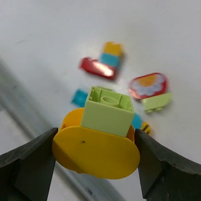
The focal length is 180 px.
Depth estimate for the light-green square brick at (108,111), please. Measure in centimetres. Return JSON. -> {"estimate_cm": 11.1}
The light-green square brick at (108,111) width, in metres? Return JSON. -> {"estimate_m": 0.031}
